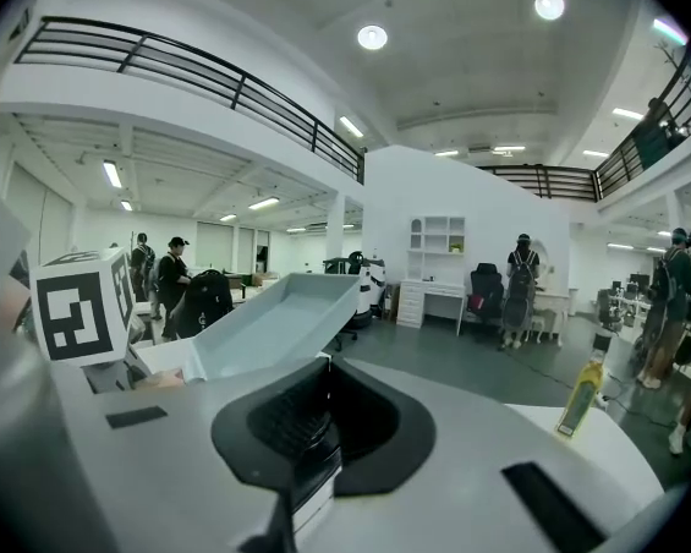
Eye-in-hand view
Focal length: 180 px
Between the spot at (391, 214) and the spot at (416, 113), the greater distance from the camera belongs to the spot at (416, 113).
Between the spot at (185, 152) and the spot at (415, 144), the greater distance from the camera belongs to the spot at (415, 144).
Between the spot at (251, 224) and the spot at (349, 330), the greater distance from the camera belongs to the spot at (251, 224).
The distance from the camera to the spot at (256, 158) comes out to 2.12m.
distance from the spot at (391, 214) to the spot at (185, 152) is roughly 3.82m
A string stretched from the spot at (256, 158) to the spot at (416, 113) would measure 5.70m.
